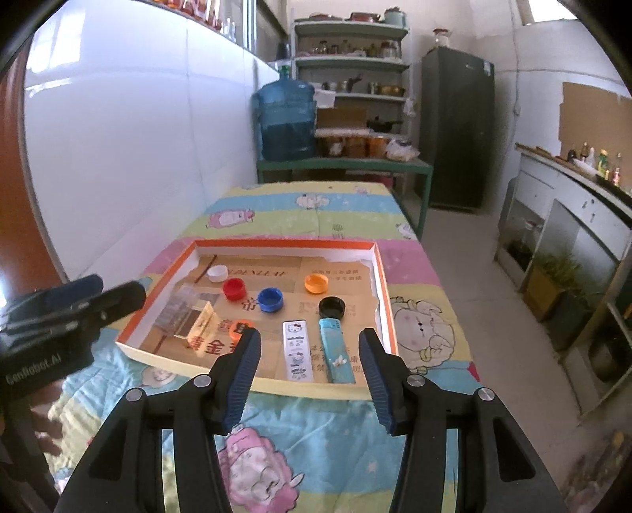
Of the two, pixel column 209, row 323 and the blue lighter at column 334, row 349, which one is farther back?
Pixel column 209, row 323.
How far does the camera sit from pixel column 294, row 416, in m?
0.184 m.
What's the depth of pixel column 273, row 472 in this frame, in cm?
14.2 cm.
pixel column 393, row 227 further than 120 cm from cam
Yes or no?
No.
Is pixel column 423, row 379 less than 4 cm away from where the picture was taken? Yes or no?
No.
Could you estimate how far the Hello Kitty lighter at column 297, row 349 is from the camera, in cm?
23.0 cm.
